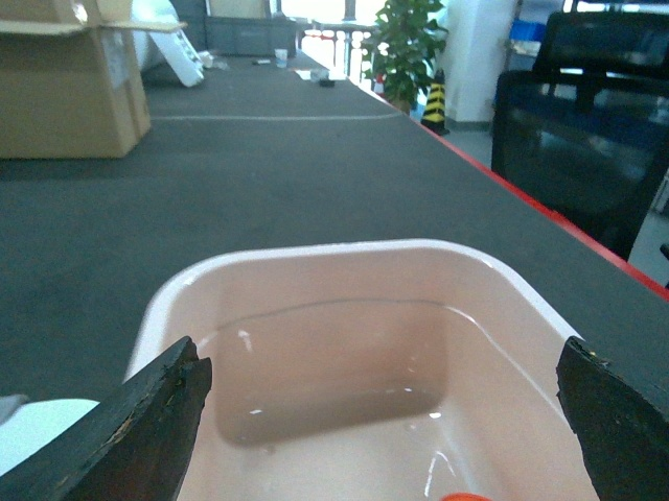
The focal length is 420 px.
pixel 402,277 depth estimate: 310 mm
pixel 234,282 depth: 287 mm
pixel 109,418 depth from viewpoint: 71 mm
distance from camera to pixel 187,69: 1562 mm
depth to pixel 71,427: 70 mm
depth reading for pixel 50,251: 567 mm
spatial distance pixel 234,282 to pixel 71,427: 219 mm
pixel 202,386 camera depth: 97 mm
